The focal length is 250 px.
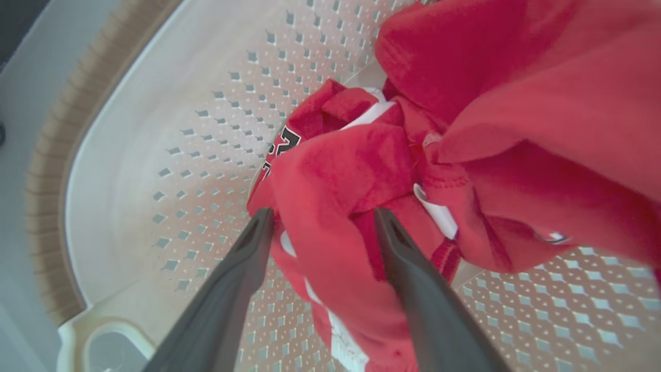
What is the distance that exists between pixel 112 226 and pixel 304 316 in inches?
5.82

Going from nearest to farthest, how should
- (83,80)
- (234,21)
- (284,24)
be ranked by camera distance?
(83,80) → (234,21) → (284,24)

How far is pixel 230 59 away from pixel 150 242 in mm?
114

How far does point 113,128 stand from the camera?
110 millimetres

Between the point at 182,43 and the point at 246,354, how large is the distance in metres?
0.179

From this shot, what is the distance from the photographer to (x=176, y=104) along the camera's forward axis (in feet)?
0.410

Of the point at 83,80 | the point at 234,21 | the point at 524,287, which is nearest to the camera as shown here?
the point at 83,80

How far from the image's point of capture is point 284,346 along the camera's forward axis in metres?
0.182

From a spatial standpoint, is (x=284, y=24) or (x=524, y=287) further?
(x=524, y=287)

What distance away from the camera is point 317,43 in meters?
0.153

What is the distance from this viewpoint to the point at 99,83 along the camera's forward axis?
0.093 m

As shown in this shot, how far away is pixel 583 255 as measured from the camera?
143 mm

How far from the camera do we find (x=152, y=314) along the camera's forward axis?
13.2cm

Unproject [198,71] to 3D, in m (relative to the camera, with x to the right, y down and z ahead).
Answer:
(-0.063, -0.052, 0.119)

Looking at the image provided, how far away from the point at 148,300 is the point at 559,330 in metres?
0.220

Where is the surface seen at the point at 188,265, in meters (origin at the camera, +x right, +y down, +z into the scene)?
(-0.089, 0.054, 0.157)

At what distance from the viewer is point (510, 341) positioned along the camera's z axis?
0.457 feet

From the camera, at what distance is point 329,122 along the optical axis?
171mm

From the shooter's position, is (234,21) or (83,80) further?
(234,21)

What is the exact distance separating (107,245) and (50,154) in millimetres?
54

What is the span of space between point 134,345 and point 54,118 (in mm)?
109

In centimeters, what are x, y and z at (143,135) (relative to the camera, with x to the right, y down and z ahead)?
(-9.4, -2.2, 12.4)

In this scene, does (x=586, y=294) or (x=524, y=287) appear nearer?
(x=586, y=294)
